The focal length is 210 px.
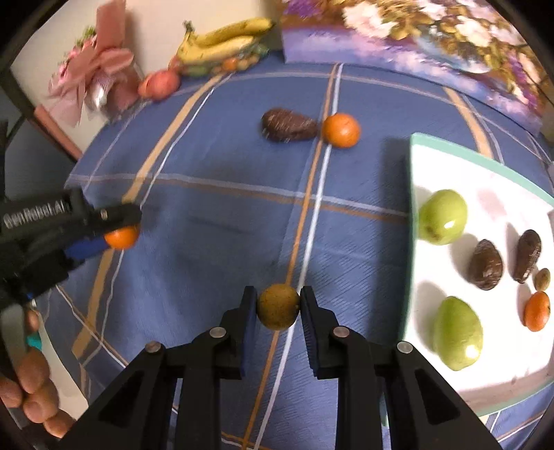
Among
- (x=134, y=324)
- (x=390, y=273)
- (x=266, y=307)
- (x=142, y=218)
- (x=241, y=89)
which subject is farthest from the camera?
(x=241, y=89)

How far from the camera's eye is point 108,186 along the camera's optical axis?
9.89 inches

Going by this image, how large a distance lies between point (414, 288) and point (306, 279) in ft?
0.265

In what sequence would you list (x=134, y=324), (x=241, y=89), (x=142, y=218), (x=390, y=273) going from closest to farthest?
(x=390, y=273), (x=134, y=324), (x=142, y=218), (x=241, y=89)

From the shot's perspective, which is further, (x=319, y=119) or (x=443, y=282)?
(x=319, y=119)

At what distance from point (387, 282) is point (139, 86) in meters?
0.586

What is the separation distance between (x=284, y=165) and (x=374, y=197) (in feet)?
0.283

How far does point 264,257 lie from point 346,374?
0.113 metres

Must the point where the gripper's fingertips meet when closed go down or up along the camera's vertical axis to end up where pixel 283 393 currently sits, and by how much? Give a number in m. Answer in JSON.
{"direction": "down", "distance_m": 0.072}

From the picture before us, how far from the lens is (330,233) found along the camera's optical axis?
0.157 metres

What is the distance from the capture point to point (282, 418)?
0.362 ft

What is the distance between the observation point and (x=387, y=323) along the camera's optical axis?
0.124 meters

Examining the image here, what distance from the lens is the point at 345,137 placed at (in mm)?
168

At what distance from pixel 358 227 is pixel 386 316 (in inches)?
2.75

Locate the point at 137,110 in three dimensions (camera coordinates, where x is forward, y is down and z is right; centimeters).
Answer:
(35.1, -29.7, -32.2)

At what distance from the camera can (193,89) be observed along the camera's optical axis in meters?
0.310

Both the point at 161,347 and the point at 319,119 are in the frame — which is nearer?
the point at 161,347

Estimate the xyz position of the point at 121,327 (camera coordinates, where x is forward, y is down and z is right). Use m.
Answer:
(0.160, 0.092, -0.159)

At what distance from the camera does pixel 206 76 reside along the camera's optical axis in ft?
1.071

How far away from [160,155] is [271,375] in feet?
0.925

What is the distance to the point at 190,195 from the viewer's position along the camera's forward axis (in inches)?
7.84

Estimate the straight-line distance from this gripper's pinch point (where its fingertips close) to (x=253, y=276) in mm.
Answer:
33

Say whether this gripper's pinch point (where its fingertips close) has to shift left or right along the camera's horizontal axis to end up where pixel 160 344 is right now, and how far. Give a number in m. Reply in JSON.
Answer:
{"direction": "left", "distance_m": 0.045}

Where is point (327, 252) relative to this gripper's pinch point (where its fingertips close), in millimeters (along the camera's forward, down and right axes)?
(22, -26, 36)

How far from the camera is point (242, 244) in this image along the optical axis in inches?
6.59

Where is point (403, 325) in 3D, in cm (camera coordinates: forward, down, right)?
(10.2, 5.3, 7.6)

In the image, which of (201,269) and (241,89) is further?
(241,89)
